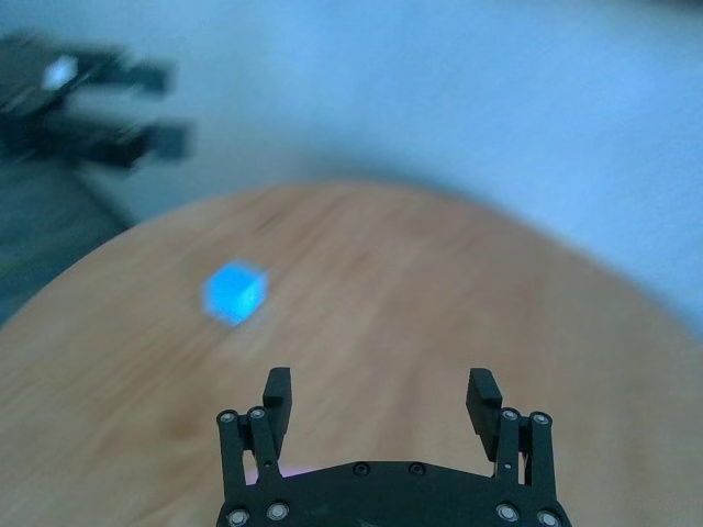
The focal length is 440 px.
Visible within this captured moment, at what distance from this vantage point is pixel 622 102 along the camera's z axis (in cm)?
39.9

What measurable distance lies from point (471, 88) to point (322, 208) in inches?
8.62

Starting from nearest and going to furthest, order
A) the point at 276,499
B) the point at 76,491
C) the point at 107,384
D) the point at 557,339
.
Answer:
the point at 276,499
the point at 76,491
the point at 107,384
the point at 557,339

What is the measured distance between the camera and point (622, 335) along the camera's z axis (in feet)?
1.277

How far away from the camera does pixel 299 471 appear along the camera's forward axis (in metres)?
0.263

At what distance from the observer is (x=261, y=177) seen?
2.761ft

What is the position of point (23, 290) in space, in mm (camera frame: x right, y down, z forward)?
(-910, 68, 1190)

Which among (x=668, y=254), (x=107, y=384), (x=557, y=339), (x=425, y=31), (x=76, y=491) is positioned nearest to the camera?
(x=76, y=491)

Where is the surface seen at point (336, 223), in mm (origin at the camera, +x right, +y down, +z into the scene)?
(-16, -44, 454)

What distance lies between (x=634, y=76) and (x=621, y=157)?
0.074 m

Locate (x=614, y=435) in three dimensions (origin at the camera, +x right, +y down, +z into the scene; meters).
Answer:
(0.191, 0.123, 0.311)

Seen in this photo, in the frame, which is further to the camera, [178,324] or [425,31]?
[425,31]

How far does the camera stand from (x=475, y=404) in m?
0.163

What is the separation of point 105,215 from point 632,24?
1.518 meters

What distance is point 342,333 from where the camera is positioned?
347 millimetres

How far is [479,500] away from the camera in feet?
0.318

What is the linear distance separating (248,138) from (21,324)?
582mm

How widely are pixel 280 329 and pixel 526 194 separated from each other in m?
0.333

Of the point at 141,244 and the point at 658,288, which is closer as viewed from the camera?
the point at 141,244

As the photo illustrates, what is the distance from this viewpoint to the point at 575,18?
15.53 inches

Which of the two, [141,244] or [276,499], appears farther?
[141,244]

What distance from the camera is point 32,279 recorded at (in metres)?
1.222

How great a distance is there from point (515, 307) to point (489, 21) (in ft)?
0.972
